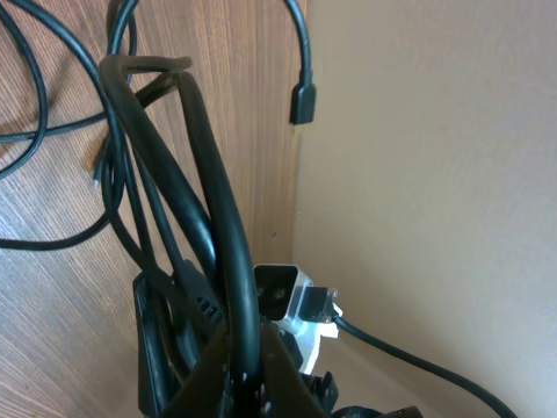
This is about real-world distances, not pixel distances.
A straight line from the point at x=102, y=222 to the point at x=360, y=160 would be 0.373 m long.
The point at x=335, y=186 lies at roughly 0.639 m from the camera.
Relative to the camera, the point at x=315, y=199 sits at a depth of 0.697 m.
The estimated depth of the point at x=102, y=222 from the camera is 0.347 m.
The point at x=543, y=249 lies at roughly 0.467 m from the camera.
